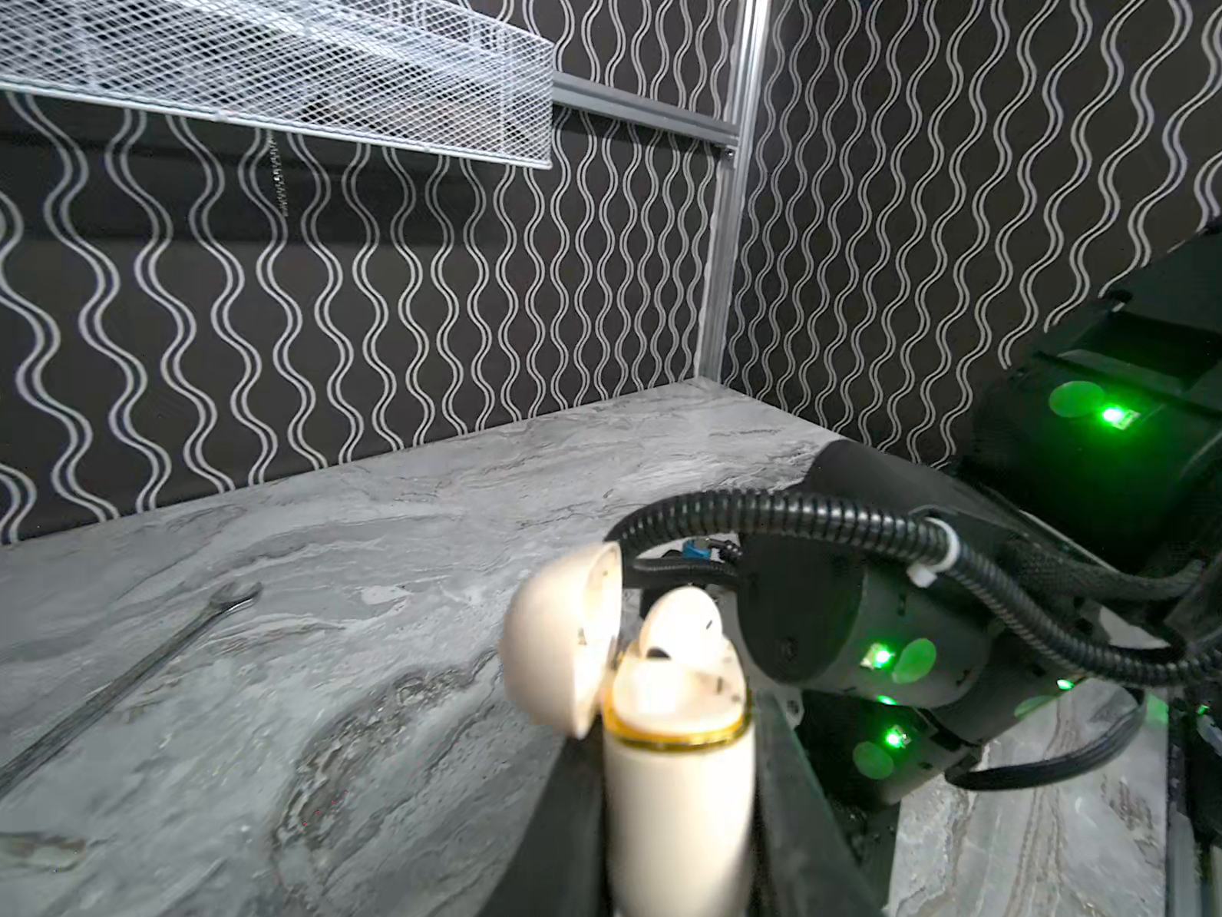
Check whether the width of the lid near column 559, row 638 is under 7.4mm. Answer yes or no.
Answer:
No
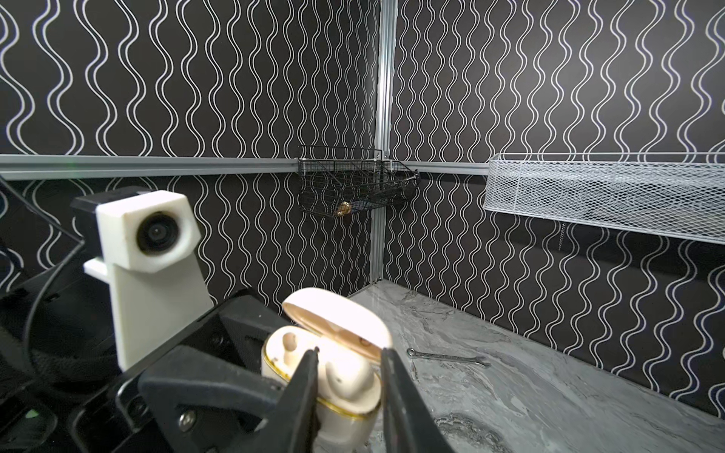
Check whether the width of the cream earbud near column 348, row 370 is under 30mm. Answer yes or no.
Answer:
Yes
